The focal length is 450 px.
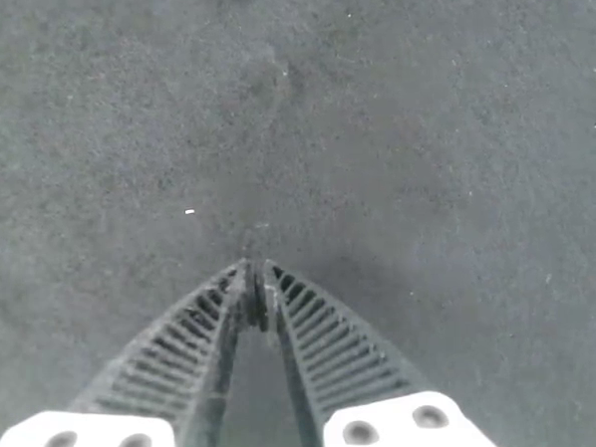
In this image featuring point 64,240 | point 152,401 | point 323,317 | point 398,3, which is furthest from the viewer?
point 398,3

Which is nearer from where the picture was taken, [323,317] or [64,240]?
[323,317]

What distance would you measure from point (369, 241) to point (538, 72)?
8.8 centimetres

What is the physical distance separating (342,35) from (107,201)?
0.309ft

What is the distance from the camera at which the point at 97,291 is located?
5.40 inches

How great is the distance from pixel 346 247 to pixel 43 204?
95 mm

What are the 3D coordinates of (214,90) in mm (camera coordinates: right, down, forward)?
(-27, -43, 145)

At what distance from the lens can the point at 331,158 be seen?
151 millimetres

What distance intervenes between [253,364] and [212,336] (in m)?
0.046

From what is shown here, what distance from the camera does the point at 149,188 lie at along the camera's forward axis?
5.54 inches

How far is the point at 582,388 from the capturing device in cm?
16.2

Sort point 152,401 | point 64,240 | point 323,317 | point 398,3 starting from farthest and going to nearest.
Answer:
point 398,3, point 64,240, point 323,317, point 152,401

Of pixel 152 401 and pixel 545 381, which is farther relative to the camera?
pixel 545 381

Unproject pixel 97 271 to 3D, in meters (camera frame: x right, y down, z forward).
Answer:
(-0.061, 0.015, 0.137)

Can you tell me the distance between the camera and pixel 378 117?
0.505 ft

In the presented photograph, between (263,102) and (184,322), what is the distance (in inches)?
3.03

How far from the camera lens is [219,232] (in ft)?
0.471

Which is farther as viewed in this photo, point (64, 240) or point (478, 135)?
point (478, 135)

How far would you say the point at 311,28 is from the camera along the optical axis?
5.95 inches

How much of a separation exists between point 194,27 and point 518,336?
15.1 cm

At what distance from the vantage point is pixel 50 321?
0.135 m

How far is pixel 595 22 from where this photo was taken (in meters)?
0.169

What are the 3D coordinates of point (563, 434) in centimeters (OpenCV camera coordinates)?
(9.3, 7.4, 16.1)
